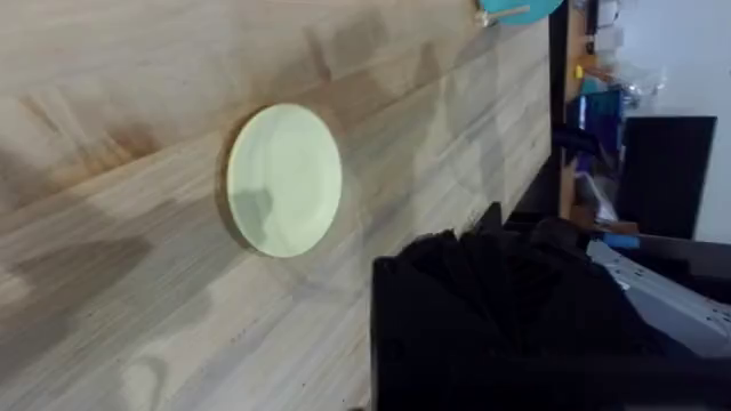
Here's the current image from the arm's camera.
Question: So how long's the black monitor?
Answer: Estimated 53.4 centimetres.

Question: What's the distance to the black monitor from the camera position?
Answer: I'd say 189.9 centimetres.

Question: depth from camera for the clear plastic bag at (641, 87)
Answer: 197.2 centimetres, roughly.

